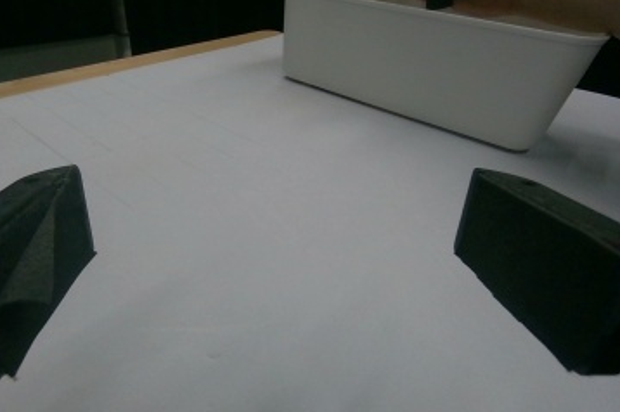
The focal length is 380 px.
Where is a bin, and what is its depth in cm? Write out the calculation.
Position in the image: (440, 73)
Edges: (284, 34), (569, 94)
Size in the image = sqrt((569 - 284)**2 + (94 - 34)**2) = 291 px
Real size ~ 25.6 cm
Depth = focal length * real size / size in the image = 380 * 25.6 / 291 = 33.4 cm
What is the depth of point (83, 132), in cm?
30.6
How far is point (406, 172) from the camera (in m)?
0.288
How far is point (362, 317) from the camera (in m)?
0.177
